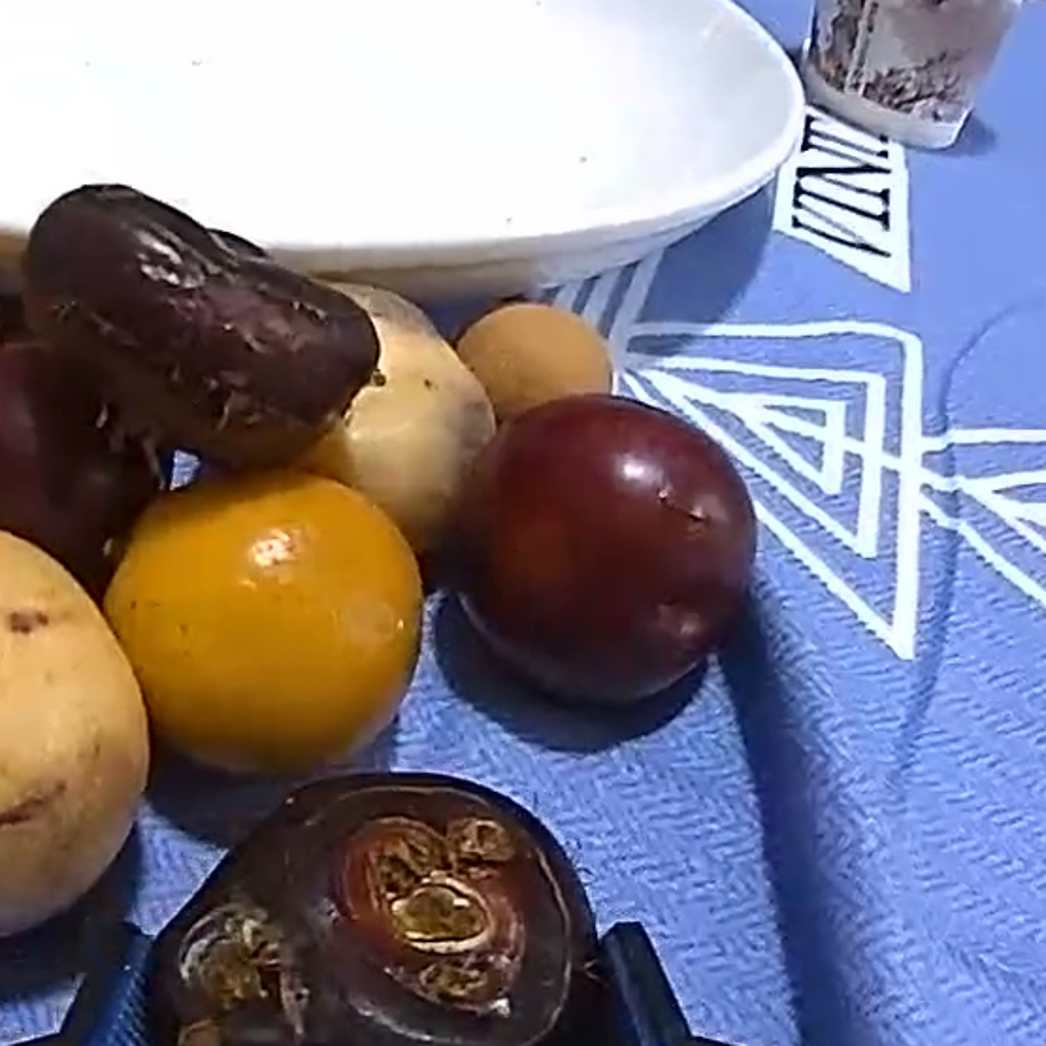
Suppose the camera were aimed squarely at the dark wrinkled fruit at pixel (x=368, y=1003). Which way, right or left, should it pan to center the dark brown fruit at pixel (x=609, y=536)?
right

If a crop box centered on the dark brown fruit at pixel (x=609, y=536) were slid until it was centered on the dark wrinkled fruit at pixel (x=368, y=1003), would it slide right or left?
left

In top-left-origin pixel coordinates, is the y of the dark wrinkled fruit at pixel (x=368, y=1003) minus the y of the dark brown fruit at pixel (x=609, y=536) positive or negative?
positive

